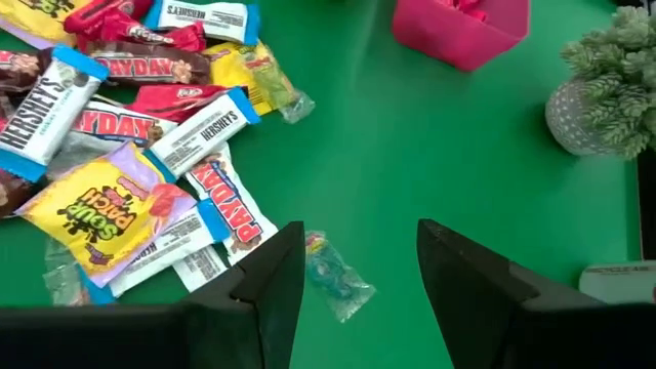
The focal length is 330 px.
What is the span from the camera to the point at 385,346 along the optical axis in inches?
10.46

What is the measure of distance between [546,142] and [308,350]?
341mm

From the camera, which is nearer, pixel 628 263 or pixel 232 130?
pixel 232 130

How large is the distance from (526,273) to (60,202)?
0.836 ft

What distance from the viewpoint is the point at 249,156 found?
0.931 feet

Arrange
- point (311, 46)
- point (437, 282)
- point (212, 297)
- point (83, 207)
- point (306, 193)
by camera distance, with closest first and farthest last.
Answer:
1. point (212, 297)
2. point (437, 282)
3. point (83, 207)
4. point (306, 193)
5. point (311, 46)

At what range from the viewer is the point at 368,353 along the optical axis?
26.1cm

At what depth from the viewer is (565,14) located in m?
0.462

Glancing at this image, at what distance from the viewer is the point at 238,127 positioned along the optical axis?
0.864 feet

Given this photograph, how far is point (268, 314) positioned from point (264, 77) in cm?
25.7

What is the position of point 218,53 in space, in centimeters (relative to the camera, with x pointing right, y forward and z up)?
(-9.4, 28.8, 11.2)

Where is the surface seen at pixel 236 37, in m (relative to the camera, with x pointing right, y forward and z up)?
(-0.080, 0.293, 0.128)

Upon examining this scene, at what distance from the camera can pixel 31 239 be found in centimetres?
22.6

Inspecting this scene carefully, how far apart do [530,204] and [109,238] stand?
37.6 cm

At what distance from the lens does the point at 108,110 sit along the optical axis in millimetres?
239

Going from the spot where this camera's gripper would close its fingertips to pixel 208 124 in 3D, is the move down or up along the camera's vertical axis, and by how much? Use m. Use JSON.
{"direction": "up", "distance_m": 0.064}

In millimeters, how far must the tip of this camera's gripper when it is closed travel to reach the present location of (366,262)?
181

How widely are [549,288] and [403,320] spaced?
0.764ft

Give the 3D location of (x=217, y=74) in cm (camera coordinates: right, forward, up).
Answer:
(-9.4, 28.5, 9.3)

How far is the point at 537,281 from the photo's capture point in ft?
0.216

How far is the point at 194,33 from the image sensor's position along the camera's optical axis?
0.898ft

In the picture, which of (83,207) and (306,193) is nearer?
(83,207)

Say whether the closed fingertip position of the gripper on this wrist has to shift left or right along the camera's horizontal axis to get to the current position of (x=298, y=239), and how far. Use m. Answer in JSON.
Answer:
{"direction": "left", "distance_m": 0.018}

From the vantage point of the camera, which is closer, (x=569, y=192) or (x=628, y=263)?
(x=628, y=263)

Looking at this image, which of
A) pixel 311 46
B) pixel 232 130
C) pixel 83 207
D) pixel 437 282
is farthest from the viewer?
pixel 311 46

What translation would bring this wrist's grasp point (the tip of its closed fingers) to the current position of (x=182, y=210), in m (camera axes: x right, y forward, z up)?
(-0.115, 0.131, -0.001)

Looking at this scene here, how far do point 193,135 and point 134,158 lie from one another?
4.4cm
